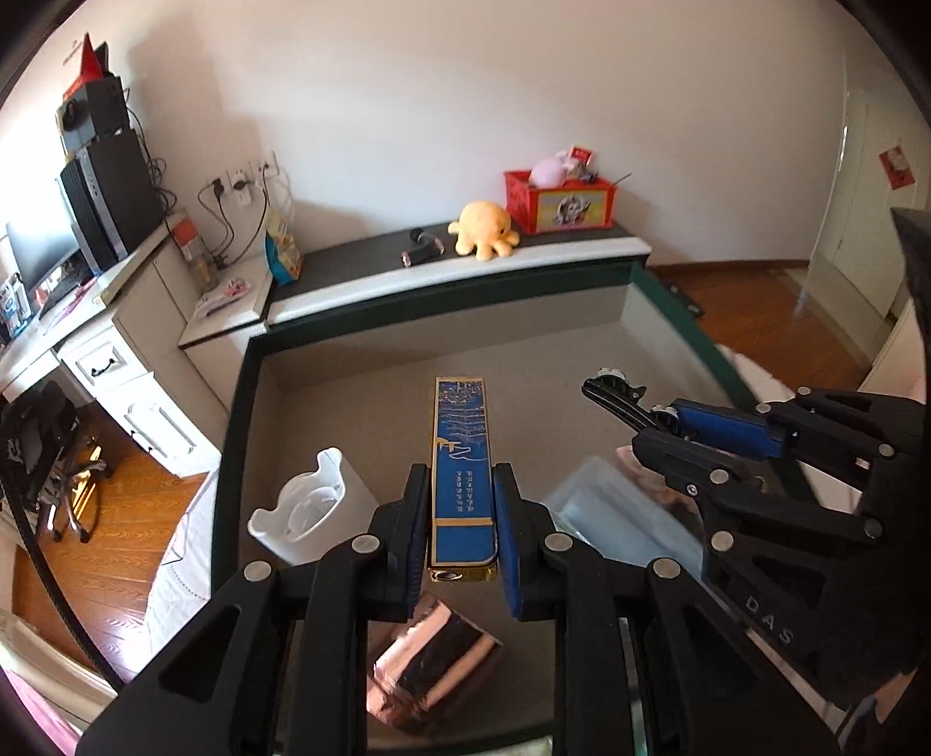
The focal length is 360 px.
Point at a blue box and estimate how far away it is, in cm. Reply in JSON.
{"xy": [462, 465], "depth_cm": 11.4}
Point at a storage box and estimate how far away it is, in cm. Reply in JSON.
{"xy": [244, 407], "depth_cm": 19.7}
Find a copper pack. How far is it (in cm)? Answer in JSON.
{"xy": [430, 663], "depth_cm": 10.0}
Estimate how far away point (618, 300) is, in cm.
24.7
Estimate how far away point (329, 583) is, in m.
0.062
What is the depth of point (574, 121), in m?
0.961
